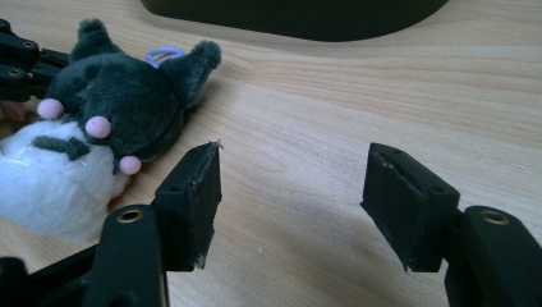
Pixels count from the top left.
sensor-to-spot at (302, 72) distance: 174 millimeters
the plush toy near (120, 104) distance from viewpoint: 137 millimeters
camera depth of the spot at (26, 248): 153 millimeters
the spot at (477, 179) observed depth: 118 millimeters
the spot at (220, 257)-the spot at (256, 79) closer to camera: the spot at (220, 257)
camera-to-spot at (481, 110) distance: 134 millimeters
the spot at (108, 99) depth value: 136 millimeters
